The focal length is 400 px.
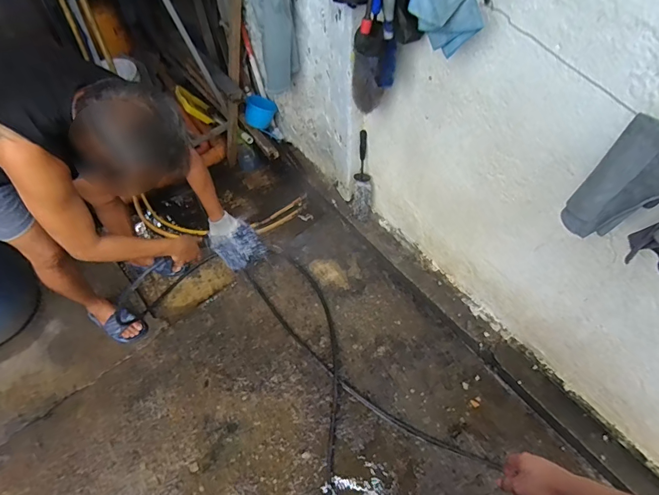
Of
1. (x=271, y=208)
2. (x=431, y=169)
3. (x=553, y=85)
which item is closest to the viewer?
(x=553, y=85)

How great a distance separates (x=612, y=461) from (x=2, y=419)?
1.923 metres

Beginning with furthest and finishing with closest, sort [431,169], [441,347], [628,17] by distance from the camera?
[441,347], [431,169], [628,17]

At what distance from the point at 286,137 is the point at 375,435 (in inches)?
52.05

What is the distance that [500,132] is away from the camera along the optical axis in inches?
38.44

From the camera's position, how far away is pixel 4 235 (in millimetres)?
1097

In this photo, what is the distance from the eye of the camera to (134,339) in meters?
1.473

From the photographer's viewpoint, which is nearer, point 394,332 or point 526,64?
point 526,64

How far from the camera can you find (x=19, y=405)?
4.435 feet

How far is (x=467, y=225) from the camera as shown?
4.140ft

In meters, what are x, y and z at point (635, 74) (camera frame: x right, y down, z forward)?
(0.529, -0.299, 0.689)

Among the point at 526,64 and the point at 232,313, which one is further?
the point at 232,313

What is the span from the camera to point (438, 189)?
1.279 metres

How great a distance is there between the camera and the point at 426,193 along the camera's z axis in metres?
1.345

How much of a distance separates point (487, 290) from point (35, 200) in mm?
1291

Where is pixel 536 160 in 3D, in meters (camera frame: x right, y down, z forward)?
(0.491, -0.205, 0.944)

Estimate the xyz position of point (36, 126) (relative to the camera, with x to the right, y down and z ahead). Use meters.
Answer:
(-0.573, -0.235, 0.778)

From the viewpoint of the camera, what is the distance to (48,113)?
0.788 m

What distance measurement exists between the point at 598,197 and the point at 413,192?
0.710m

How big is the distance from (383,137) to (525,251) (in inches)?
23.13

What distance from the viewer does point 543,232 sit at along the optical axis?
1.047m

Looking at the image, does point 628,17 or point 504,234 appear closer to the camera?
point 628,17

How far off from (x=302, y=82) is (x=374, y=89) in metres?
0.549
